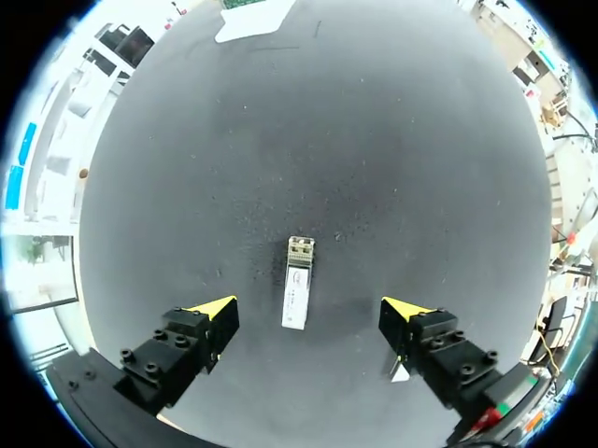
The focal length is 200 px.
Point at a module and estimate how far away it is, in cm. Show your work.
Position in the image: (296, 295)
Opposite edges: (285, 282), (310, 284)
Span in the image = √((310 - 285)² + (284 - 282)²) = 25 px
Actual span ≈ 1.4 cm
Distance = focal length · actual span / span in the image = 200 · 1.4 / 25 = 11.2 cm
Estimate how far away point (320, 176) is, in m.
0.117
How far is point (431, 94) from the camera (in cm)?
11.3
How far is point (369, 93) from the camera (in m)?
0.118
